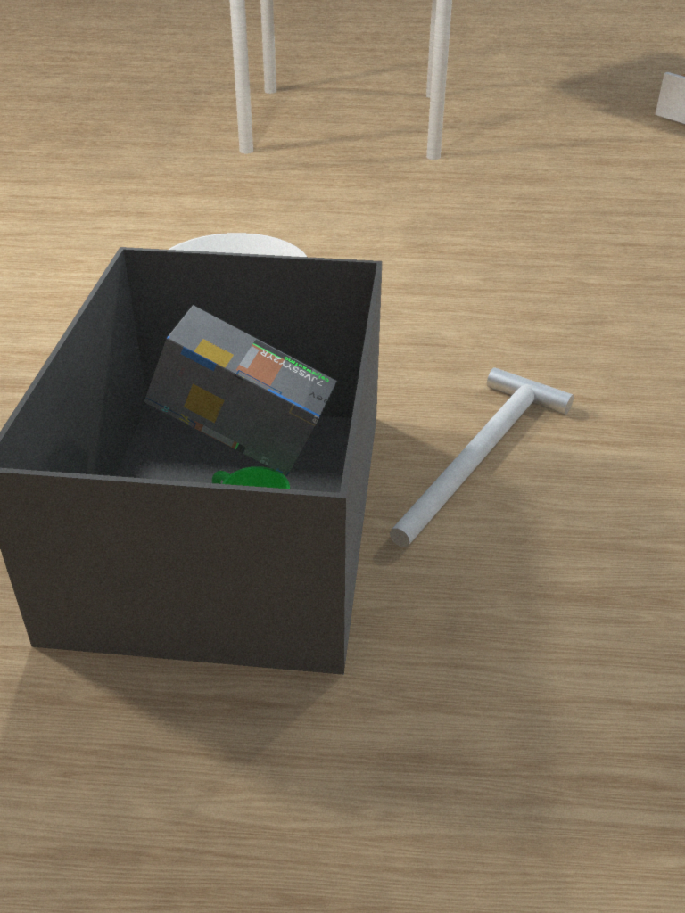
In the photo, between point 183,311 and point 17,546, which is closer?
point 17,546

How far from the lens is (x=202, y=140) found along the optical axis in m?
1.913

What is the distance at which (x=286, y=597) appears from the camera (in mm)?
794

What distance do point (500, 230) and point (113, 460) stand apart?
33.55 inches

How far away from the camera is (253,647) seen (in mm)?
841

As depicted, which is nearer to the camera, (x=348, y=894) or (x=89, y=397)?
(x=348, y=894)

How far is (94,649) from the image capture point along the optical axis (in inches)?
34.17

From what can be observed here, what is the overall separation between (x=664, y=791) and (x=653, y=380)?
0.624 meters

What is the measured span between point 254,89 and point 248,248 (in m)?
0.884

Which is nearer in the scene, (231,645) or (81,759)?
(81,759)

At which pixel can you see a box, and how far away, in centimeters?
(238, 390), 89.6 centimeters

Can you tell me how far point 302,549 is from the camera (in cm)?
75.5

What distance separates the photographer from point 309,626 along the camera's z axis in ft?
2.672

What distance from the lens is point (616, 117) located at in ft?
6.688

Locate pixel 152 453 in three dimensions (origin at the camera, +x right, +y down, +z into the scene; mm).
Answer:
(-228, -4, 1100)

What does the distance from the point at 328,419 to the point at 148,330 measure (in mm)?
246

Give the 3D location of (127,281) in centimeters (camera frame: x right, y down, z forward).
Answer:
(-25.0, -20.3, 106.2)

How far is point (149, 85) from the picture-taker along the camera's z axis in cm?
219.3
